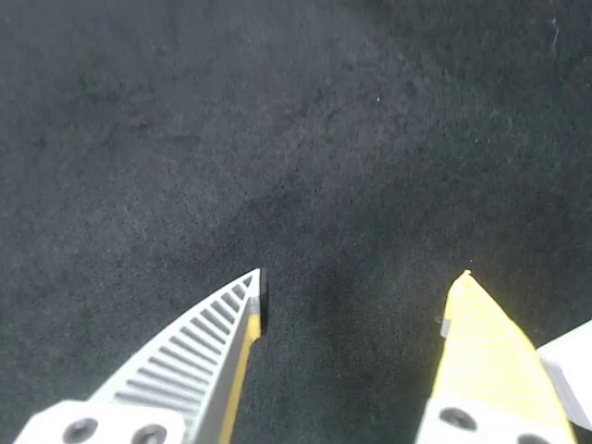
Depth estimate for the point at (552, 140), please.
171 millimetres.
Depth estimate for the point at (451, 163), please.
169 millimetres.
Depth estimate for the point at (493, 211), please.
167 millimetres.
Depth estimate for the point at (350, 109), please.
170 millimetres.
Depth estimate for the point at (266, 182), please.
167 millimetres.
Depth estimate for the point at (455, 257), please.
165 millimetres.
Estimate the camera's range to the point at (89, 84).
172 millimetres.
